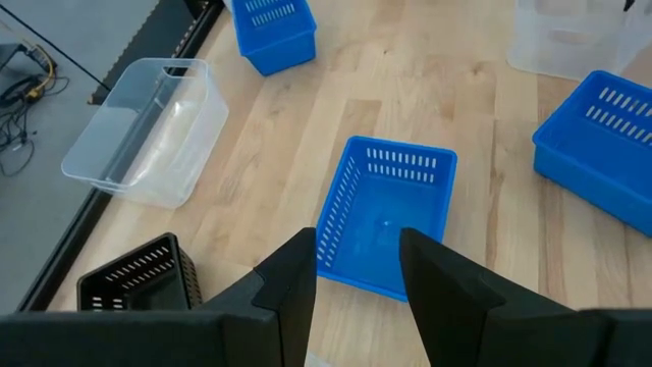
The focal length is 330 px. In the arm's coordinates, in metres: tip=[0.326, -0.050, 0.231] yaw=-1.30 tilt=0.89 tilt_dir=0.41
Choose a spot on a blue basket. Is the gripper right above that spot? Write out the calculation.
Blue basket: at (390, 192)
Spot straight below the gripper: (383, 331)
Gap right in the picture ≈ 0.021 m
Gap up in the picture ≈ 0.145 m
Picture right, in the arm's axes = (cos(yaw), sin(yaw)) = (cos(-1.30), sin(-1.30)) = (0.267, -0.964)
Picture up, in the arm's axes = (-sin(yaw), cos(yaw)) = (0.964, 0.267)
Move = gap right × picture right + gap up × picture up = 0.021 × (0.267, -0.964) + 0.145 × (0.964, 0.267) = (0.145, 0.018) m
New position = tip + move = (0.326, -0.050) + (0.145, 0.018) = (0.471, -0.032) m
Distance to move = √(0.145² + 0.018²) = 0.146 m
Lined up (within 0.02 m)? 0.146 ≥ 0.02, so no
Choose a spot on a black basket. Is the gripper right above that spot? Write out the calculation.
Black basket: at (146, 280)
Spot straight below the gripper: (383, 331)
Gap right in the picture ≈ -0.263 m
Gap up in the picture ≈ 0.058 m
Picture right, in the arm's axes = (cos(yaw), sin(yaw)) = (cos(-1.30), sin(-1.30)) = (0.267, -0.964)
Picture up, in the arm's axes = (-sin(yaw), cos(yaw)) = (0.964, 0.267)
Move = gap right × picture right + gap up × picture up = -0.263 × (0.267, -0.964) + 0.058 × (0.964, 0.267) = (-0.014, 0.269) m
New position = tip + move = (0.326, -0.050) + (-0.014, 0.269) = (0.312, 0.219) m
Distance to move = √((-0.014)² + 0.269²) = 0.269 m
Lined up (within 0.02 m)? 0.269 ≥ 0.02, so no
